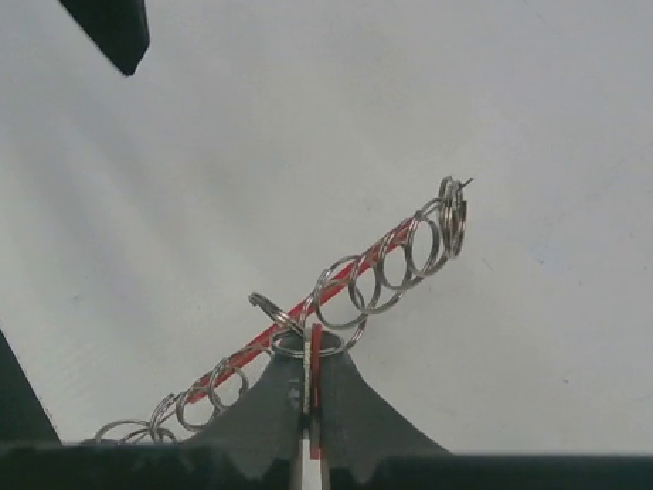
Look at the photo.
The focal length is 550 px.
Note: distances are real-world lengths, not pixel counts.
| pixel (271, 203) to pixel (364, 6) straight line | 186 mm. |
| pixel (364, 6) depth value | 435 mm. |
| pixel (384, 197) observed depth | 368 mm. |
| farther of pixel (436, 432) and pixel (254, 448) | Pixel (436, 432). |
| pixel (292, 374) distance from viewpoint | 111 mm. |
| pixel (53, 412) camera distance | 289 mm. |
